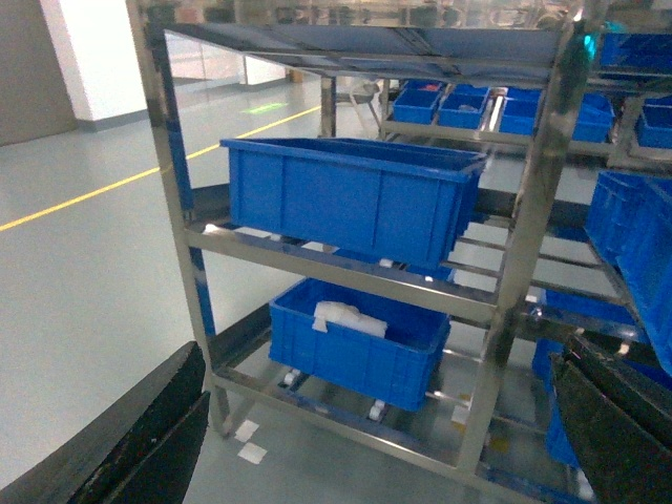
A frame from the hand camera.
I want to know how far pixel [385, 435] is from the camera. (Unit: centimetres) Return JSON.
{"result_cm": 94.6}
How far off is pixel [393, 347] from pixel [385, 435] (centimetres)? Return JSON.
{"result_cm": 19.5}
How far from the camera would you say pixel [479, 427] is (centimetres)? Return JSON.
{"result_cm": 79.0}
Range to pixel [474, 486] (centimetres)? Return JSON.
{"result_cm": 87.2}
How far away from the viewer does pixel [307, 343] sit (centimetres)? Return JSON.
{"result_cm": 106.7}
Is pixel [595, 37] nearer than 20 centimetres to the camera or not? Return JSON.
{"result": false}
